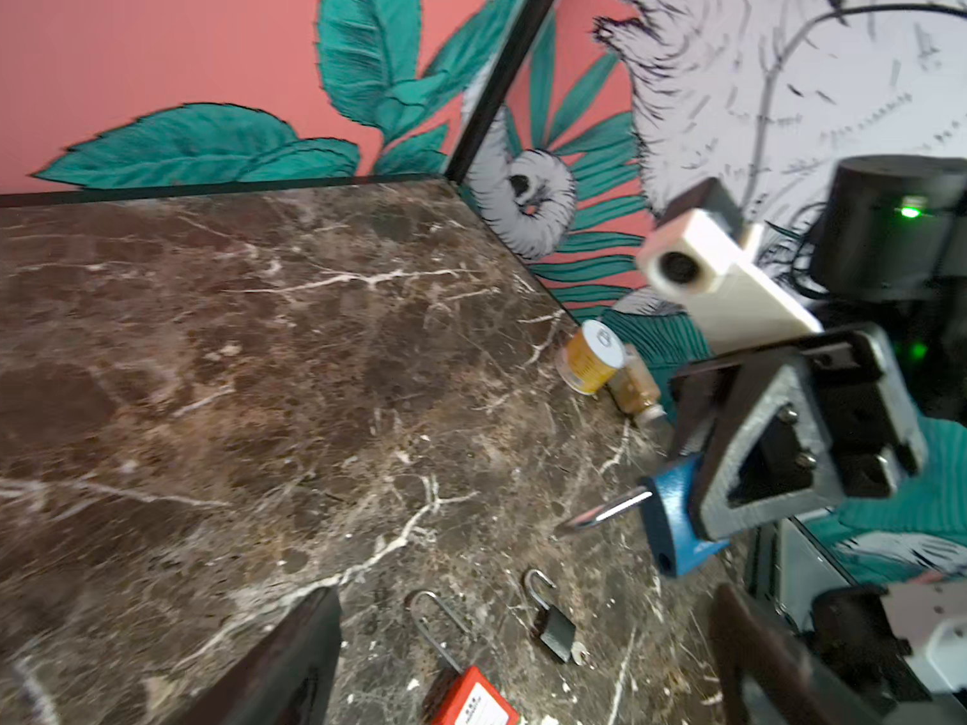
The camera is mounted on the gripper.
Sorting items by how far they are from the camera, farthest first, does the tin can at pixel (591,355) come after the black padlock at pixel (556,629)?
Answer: no
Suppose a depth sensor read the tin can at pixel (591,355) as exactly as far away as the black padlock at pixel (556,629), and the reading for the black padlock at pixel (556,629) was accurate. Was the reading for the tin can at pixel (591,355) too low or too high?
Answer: too low
